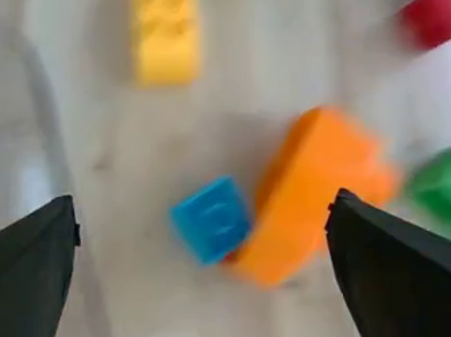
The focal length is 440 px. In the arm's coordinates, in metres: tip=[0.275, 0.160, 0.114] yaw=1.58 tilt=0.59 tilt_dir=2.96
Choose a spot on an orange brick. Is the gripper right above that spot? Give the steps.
Orange brick: pixel (305, 197)
Spot straight below the gripper: (157, 230)
Offset right in the image ~ 0.069 m
Offset up in the image ~ 0.015 m
Image right, in the arm's axes = (cos(yaw), sin(yaw)) = (cos(1.58), sin(1.58)) = (-0.009, 1.000)
Image up, in the arm's axes = (-sin(yaw), cos(yaw)) = (-1.000, -0.009)
Move = offset right * image right + offset up * image up = 0.069 * (-0.009, 1.000) + 0.015 * (-1.000, -0.009) = (-0.016, 0.069) m
Goal = tip + move = (0.275, 0.160) + (-0.016, 0.069) = (0.259, 0.229) m
Distance to move = sqrt((-0.016)**2 + 0.069**2) = 0.071 m
Lined up (within 0.02 m)? 0.071 >= 0.02, so no
